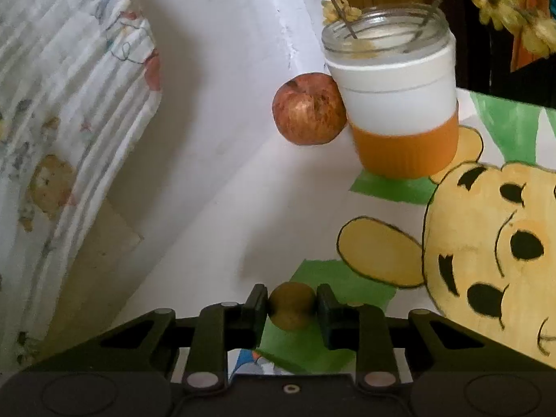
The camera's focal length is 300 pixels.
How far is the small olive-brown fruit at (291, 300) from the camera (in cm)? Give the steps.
Actual size: about 2.3 cm
Opposite edges: (290, 330), (292, 281)
Size in the image = sqrt((292 - 290)^2 + (330 - 281)^2) = 49 px
Depth = focal length * actual size / size in the image = 300 * 2.3 / 49 = 14.1 cm
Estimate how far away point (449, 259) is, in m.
0.16
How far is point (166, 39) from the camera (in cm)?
18.3
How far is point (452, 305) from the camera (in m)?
0.14
